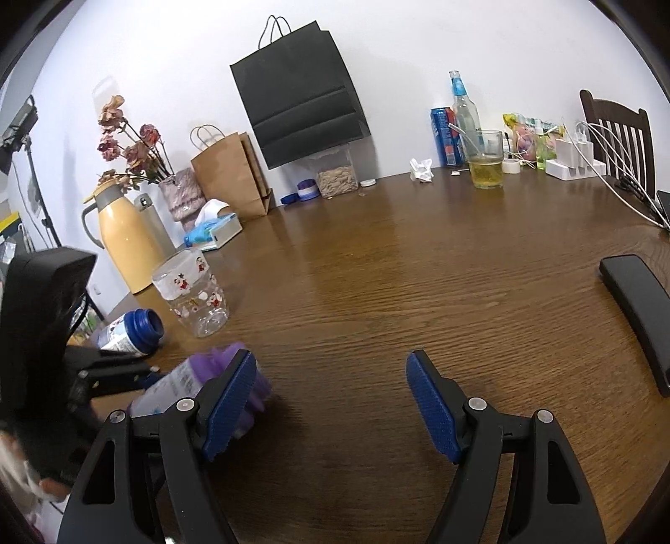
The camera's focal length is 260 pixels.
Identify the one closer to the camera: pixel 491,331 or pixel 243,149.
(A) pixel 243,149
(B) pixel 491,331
(B)
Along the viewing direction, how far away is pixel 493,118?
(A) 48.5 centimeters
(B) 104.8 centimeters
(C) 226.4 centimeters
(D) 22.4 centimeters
(A)
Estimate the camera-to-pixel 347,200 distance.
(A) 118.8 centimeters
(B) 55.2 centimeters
(B)
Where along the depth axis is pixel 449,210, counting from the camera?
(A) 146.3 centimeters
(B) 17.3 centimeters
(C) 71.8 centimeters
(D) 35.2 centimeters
(D)
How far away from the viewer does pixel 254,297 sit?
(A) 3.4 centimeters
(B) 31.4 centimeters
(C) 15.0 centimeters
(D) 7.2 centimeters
(B)
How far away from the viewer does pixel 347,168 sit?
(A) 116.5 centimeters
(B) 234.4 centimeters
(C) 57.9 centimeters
(C)
